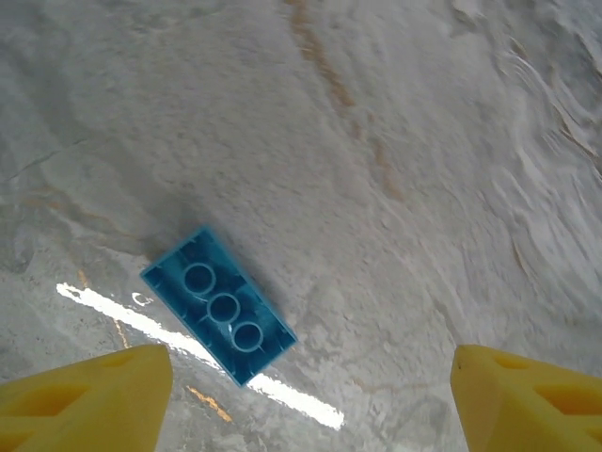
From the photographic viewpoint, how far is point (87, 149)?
0.152m

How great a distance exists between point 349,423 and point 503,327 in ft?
0.346

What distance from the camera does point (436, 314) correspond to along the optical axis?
0.202 m

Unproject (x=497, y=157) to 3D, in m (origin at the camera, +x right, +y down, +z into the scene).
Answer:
(0.106, -0.038, 0.203)

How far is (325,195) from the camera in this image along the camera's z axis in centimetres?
18.0

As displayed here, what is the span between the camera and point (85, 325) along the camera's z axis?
6.23 inches

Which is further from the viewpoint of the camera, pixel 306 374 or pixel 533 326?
pixel 533 326

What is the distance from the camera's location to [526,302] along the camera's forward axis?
0.217m

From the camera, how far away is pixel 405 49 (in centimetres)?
18.4

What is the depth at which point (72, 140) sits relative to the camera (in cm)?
15.1

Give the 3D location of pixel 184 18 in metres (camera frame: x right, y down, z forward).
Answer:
(-0.052, -0.089, 0.157)

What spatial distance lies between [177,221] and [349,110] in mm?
97

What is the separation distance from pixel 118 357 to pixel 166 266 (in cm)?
6.7

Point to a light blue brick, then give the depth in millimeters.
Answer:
[218, 304], 155 millimeters

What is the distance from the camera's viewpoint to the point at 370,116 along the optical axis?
0.598 ft

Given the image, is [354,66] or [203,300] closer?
[203,300]

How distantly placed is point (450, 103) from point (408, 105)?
0.024 metres
